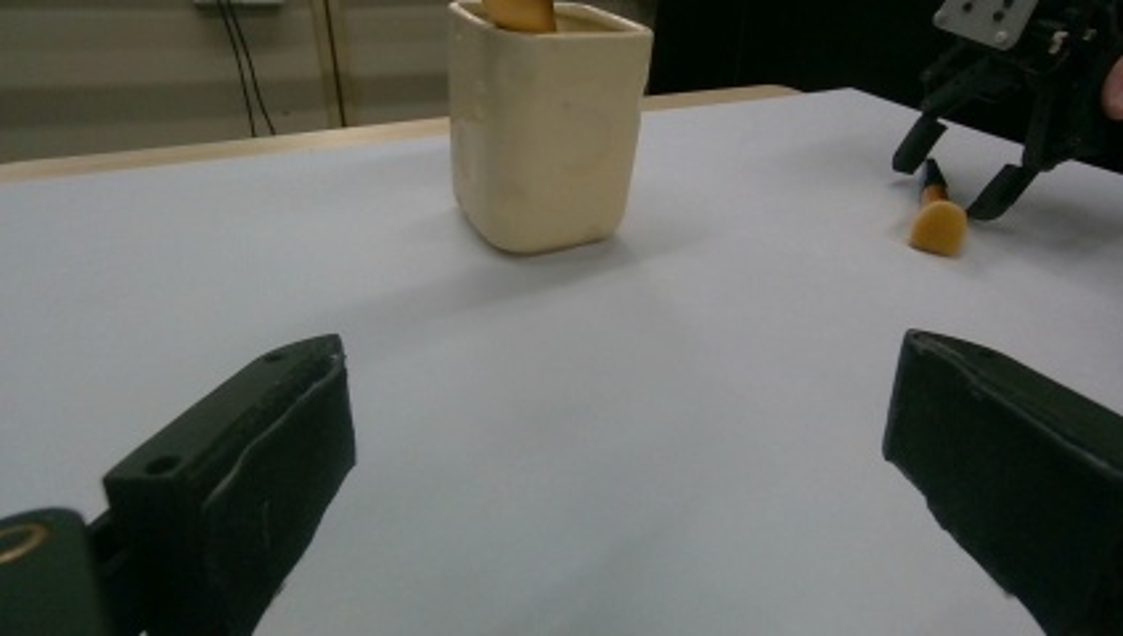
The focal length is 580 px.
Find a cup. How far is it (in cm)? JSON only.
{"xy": [544, 86], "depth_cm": 24.9}
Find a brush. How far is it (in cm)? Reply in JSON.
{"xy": [938, 234], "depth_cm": 34.2}
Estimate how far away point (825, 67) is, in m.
1.265
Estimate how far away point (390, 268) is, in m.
0.287
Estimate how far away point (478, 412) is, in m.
0.214
